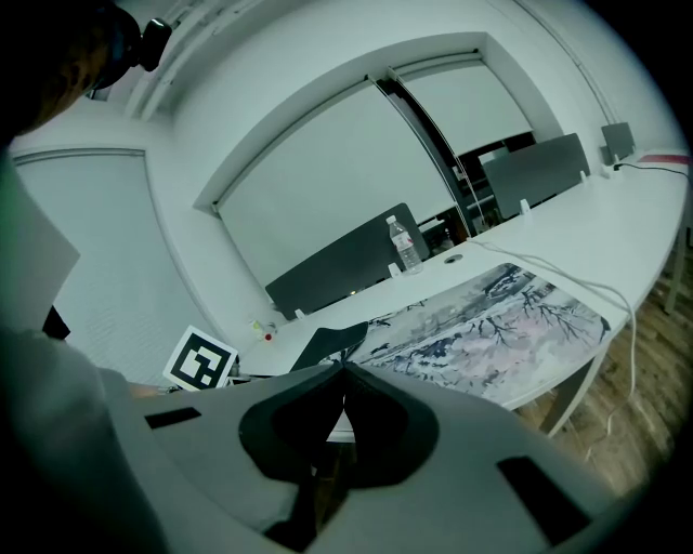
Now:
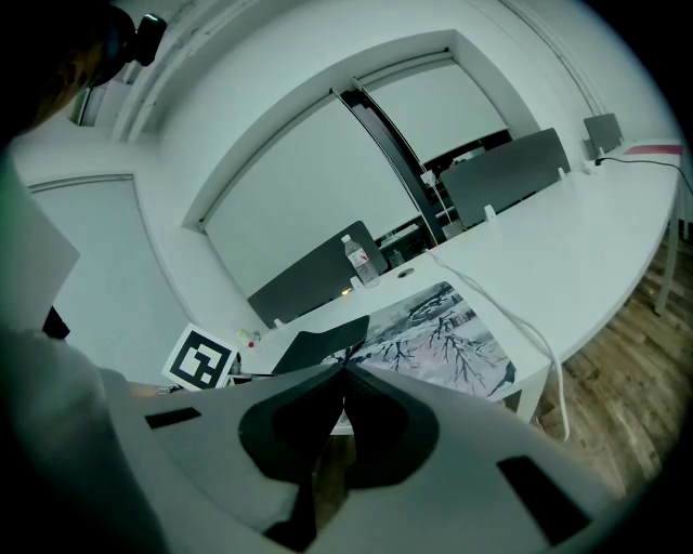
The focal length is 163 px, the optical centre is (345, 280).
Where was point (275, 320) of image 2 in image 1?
[296, 311]
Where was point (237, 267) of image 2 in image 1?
[253, 254]
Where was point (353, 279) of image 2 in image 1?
[391, 266]
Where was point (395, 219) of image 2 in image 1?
[430, 207]
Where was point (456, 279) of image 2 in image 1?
[518, 261]
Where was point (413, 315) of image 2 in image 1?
[489, 292]
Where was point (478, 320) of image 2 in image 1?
[560, 291]
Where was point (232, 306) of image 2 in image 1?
[246, 296]
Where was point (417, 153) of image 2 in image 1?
[451, 145]
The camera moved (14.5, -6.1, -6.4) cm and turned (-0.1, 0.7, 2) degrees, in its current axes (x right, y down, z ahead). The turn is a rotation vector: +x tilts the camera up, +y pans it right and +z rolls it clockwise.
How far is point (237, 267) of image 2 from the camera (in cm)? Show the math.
In image 1: (253, 254)
Lens distortion: too large to triangulate
Depth by eye ≈ 104.5 cm
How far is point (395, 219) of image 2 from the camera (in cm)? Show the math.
In image 1: (430, 207)
Lens distortion: too large to triangulate
Depth by eye ≈ 78.1 cm
